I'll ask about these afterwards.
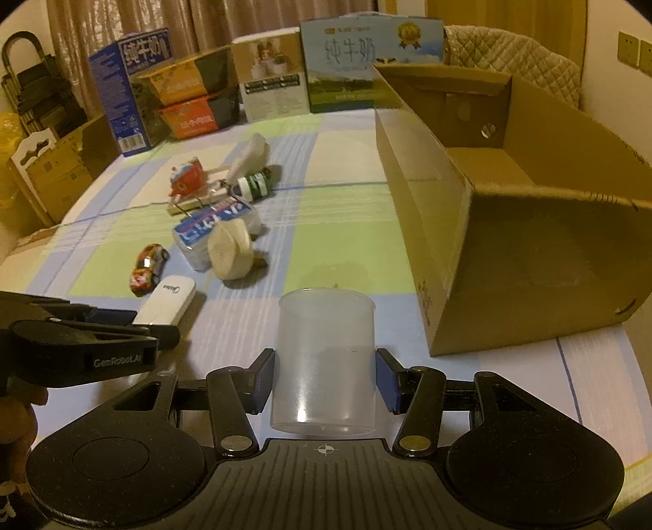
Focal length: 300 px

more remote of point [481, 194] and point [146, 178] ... point [146, 178]
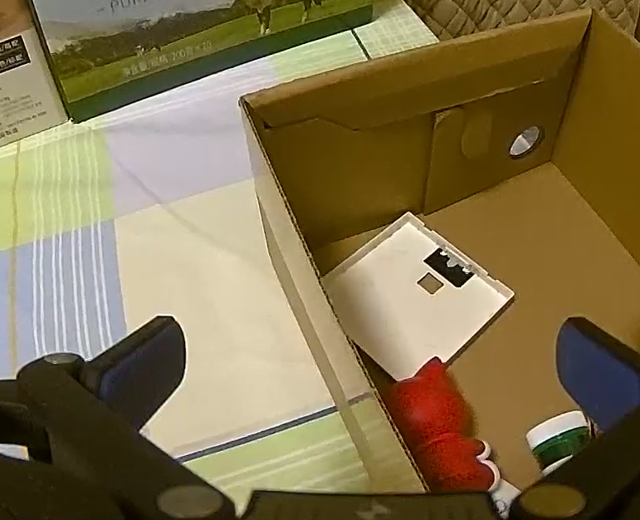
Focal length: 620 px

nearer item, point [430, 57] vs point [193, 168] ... point [430, 57]
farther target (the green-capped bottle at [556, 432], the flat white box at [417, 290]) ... the flat white box
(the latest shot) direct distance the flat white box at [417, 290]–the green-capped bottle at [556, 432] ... 0.12 m
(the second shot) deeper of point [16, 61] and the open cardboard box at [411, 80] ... point [16, 61]
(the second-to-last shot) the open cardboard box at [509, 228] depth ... 0.11 m
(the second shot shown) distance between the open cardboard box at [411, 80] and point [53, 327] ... 0.25 m
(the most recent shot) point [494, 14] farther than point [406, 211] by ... 0.27 m
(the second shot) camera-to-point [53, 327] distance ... 0.36 m
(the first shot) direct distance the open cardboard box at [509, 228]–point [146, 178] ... 0.55 m
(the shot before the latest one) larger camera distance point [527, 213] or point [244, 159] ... point [244, 159]
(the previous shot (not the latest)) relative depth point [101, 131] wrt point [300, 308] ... 0.78 m
